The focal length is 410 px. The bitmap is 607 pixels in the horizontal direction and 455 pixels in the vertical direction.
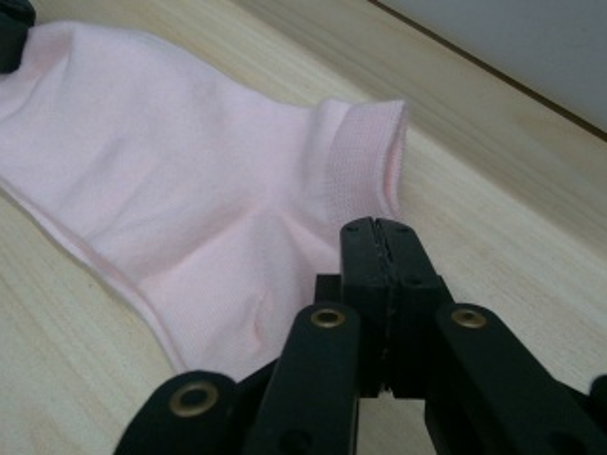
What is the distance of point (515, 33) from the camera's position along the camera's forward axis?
0.457 feet

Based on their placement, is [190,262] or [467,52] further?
[467,52]

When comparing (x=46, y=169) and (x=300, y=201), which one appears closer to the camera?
(x=300, y=201)

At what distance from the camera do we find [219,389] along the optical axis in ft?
0.19

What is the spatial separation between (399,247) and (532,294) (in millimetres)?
63

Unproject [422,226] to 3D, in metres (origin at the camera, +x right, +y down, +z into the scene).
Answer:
(0.039, 0.000, 0.133)

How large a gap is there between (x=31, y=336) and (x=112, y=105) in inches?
3.08

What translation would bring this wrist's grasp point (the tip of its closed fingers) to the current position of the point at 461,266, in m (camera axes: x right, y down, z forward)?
(0.032, 0.006, 0.015)

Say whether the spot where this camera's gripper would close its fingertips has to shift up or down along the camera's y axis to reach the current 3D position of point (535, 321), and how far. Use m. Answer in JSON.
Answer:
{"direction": "down", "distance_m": 0.021}

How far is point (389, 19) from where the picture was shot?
0.18 m

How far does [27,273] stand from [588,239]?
0.590 feet

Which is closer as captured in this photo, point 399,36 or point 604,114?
point 604,114

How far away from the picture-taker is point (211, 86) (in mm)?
145

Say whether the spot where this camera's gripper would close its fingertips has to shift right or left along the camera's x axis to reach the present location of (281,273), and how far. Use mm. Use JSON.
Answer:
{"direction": "left", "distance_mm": 23}

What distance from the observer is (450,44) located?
0.553ft

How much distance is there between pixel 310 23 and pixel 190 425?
17.1 cm

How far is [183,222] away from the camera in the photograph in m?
0.11

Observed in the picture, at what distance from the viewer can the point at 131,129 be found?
0.450 feet

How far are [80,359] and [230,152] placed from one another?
7.4 centimetres

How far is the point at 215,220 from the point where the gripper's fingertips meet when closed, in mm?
42

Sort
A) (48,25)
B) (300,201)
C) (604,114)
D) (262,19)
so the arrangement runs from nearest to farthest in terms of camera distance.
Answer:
(300,201) → (604,114) → (48,25) → (262,19)

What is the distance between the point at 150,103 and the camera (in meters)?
0.14

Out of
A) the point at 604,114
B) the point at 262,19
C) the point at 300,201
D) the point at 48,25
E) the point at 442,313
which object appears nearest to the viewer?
the point at 442,313

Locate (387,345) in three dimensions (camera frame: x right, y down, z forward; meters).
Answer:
(0.016, 0.022, 0.076)

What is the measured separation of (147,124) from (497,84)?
0.429ft

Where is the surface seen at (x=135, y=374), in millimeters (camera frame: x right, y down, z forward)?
(-47, 41, 120)

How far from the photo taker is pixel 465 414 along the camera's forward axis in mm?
61
